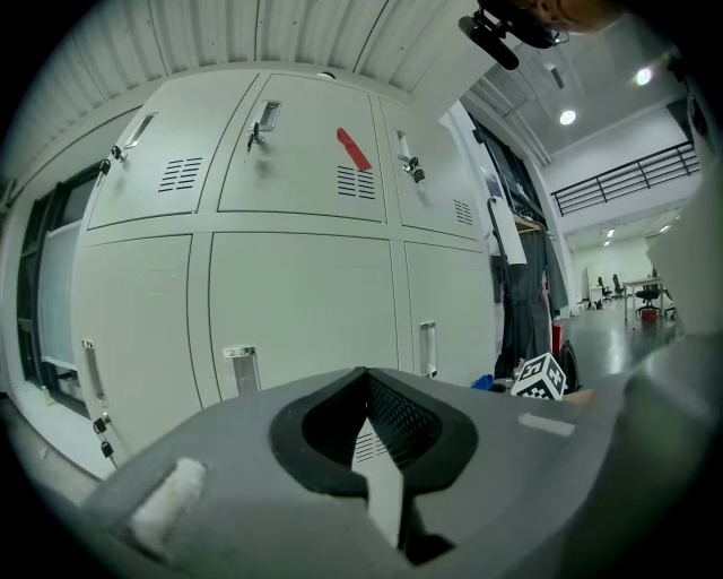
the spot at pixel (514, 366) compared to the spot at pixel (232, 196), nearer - the spot at pixel (232, 196)
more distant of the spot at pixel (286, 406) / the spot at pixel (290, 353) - the spot at pixel (290, 353)
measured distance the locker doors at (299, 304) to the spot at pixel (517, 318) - 115.3 centimeters
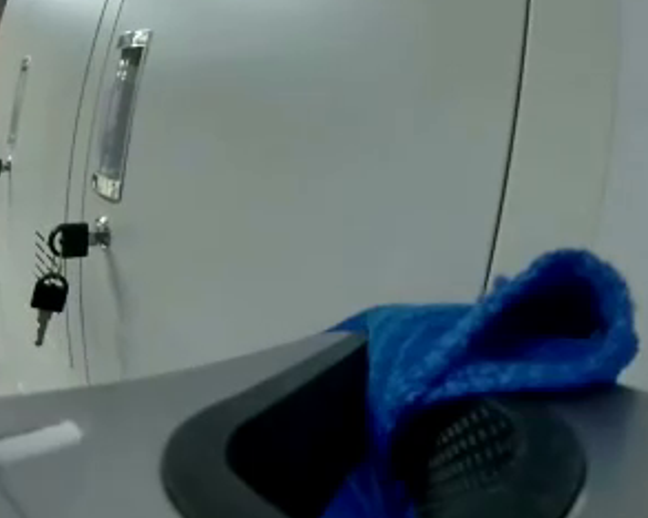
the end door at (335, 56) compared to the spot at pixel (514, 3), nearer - the spot at pixel (514, 3)
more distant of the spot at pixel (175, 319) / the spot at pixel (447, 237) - the spot at pixel (175, 319)
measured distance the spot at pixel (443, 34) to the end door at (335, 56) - 4.3 centimeters
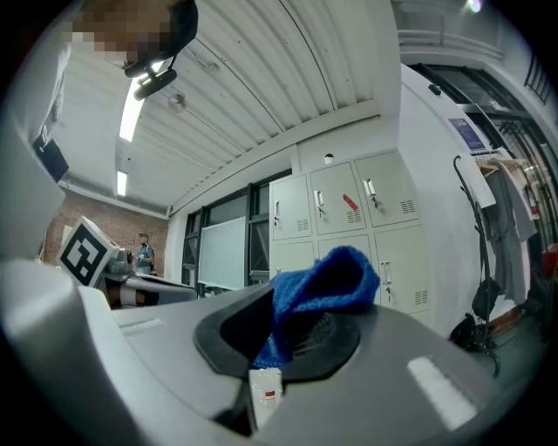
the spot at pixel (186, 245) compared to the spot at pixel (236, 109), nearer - the spot at pixel (236, 109)
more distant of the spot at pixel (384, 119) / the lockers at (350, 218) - the spot at pixel (384, 119)
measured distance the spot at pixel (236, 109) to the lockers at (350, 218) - 171.0 centimeters
